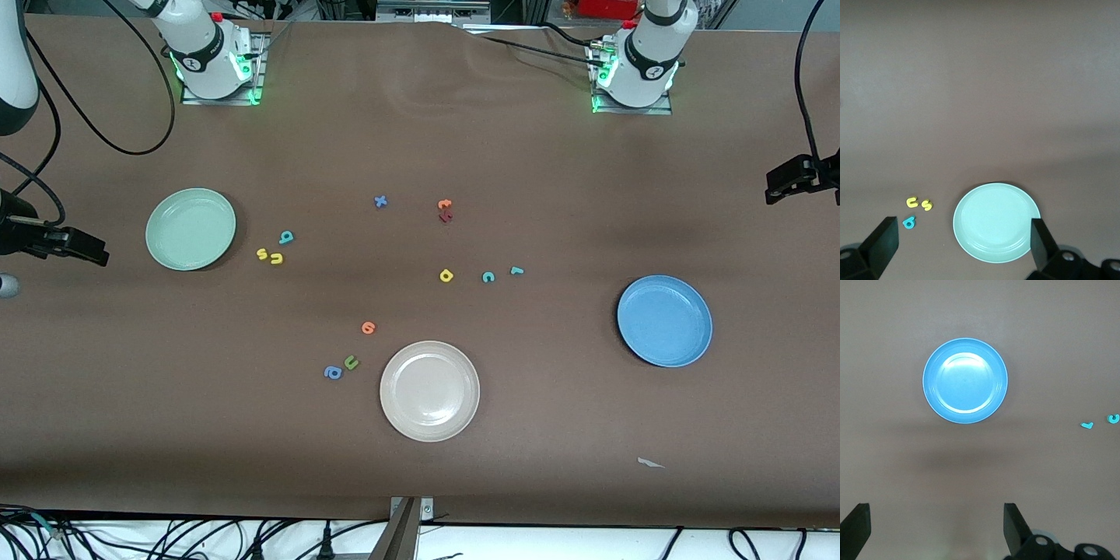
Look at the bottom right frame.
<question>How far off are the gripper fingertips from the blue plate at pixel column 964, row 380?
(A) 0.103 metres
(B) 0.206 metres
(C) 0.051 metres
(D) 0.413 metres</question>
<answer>D</answer>
